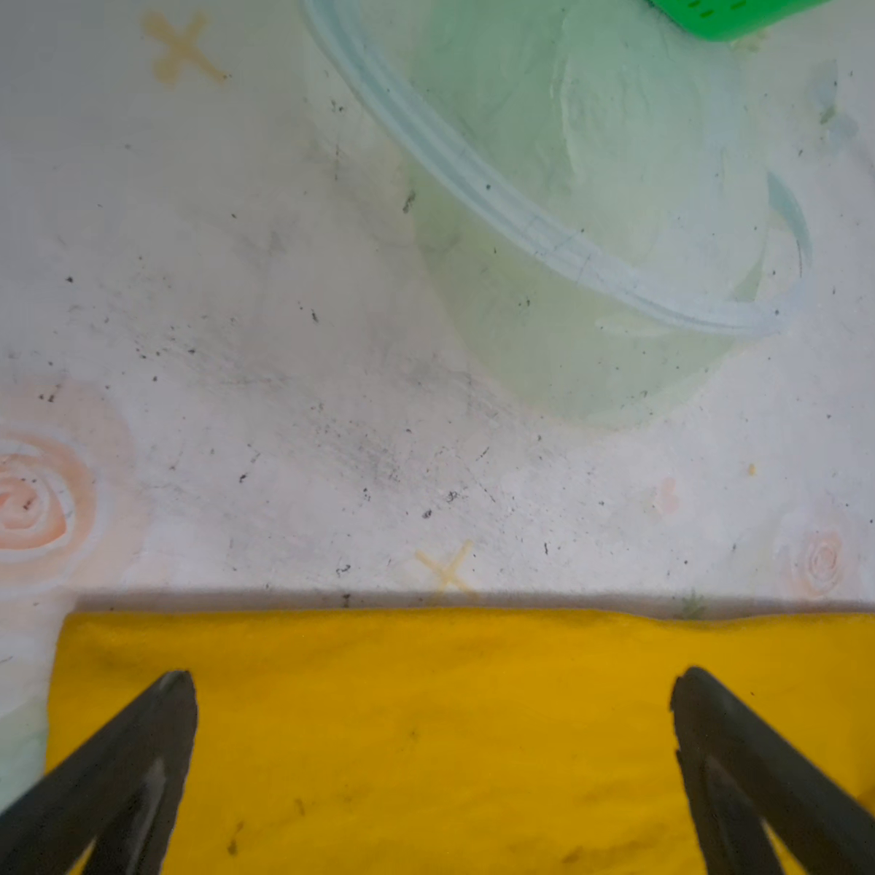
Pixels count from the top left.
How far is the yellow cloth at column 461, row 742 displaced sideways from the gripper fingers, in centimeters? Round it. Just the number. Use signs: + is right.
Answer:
1
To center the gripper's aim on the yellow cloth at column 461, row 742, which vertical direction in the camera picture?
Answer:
down
